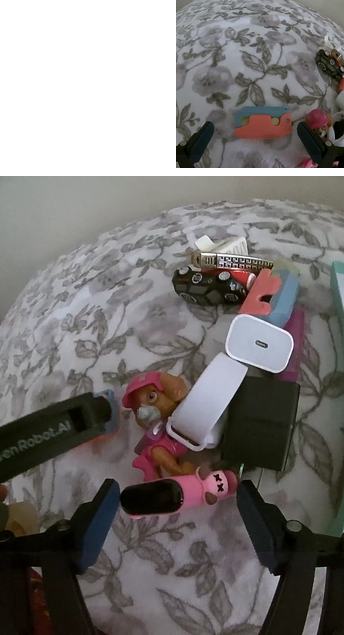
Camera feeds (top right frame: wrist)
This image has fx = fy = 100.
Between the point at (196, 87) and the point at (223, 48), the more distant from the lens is the point at (223, 48).
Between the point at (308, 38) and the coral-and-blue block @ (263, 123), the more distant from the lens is the point at (308, 38).
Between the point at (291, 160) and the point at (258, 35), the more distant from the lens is the point at (258, 35).
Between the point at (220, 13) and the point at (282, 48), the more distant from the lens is the point at (220, 13).
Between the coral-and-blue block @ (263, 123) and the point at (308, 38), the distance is 22 cm.
